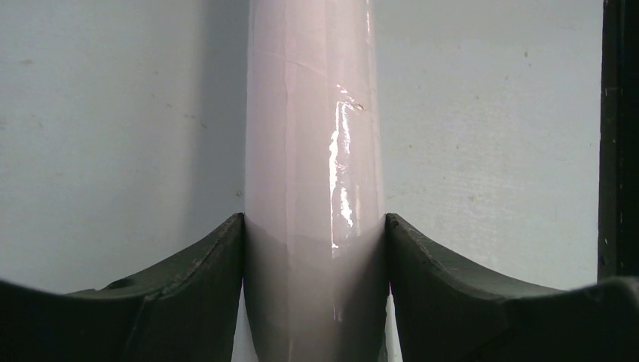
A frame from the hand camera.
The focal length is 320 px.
Euclidean distance point x=415, y=54 to point x=587, y=84 (centimeters) = 12.8
Euclidean distance point x=504, y=238 to point x=484, y=27 (centimeters) = 15.9
Euclidean distance point x=137, y=173 to point x=447, y=338 (centimeters) = 22.7
measured depth of point x=504, y=238 (centimeters) = 22.0
estimated depth of point x=484, y=27 (centimeters) = 24.5
point x=415, y=54 depth value (centimeters) = 24.2
point x=137, y=173 depth from viewpoint (centimeters) = 23.1
